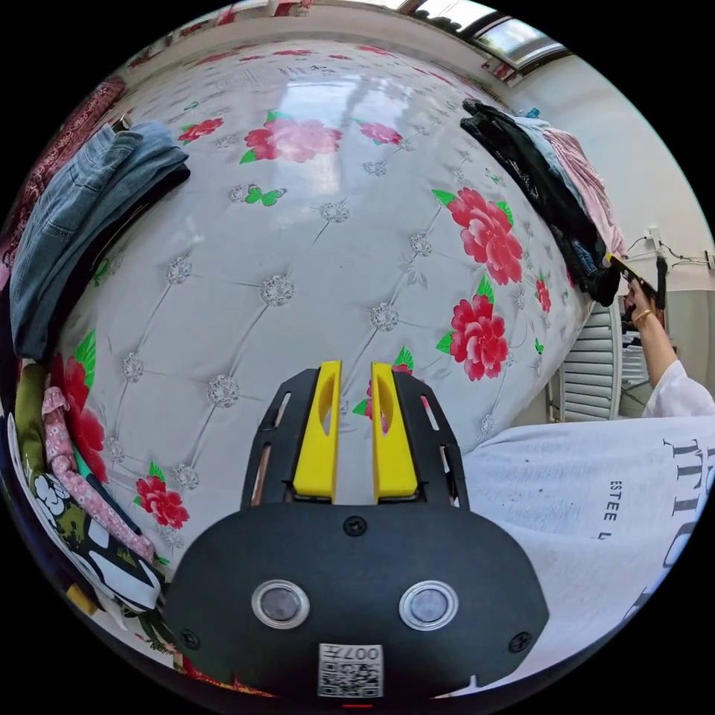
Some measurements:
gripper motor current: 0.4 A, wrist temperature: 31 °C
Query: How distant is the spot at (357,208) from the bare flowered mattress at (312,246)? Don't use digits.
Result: seven centimetres
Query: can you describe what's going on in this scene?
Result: a gripper is held over a pale, shiny surface printed with red flowers and a jewelled button pattern. folded clothes are piled along the left and right sides. a person in a white top with printed lettering is on the right, with a hand holding something black and yellow.
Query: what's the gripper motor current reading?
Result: the gripper motor current is 0.4 A.
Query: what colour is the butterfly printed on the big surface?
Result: green
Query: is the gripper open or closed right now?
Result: open, with a gap between the jaws
